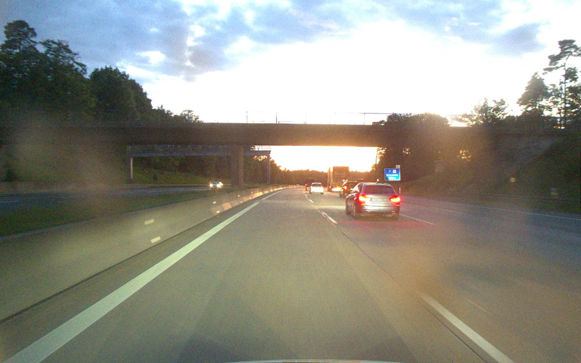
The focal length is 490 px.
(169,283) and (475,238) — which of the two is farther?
(475,238)

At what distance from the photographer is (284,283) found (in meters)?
7.10

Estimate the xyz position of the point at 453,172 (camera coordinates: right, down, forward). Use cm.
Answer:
(2226, -83, 6883)

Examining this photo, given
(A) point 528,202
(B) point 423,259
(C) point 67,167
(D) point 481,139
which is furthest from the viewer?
(C) point 67,167

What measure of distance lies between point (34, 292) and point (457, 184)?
5165cm

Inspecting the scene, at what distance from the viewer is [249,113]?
43.8 meters

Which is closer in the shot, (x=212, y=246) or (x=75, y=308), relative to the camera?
(x=75, y=308)

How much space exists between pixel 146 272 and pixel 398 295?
398cm

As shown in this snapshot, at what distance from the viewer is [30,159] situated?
199 ft

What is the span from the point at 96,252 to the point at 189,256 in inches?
77.0

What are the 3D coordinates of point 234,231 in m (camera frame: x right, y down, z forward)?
(-1.73, 1.46, 14.08)

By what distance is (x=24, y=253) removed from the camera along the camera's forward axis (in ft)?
19.4

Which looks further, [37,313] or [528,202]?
[528,202]

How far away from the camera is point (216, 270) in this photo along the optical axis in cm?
816

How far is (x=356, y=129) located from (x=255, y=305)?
3928cm

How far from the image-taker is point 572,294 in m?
6.72

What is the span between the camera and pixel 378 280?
24.2ft

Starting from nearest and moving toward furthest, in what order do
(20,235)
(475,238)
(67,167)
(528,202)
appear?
1. (20,235)
2. (475,238)
3. (528,202)
4. (67,167)

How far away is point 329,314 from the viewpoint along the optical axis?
18.1ft

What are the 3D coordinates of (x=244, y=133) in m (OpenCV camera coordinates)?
(-4.70, -4.00, 45.18)

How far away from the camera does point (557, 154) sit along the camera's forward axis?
1621 inches

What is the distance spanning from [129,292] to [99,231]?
2243 millimetres

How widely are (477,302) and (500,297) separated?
52 centimetres
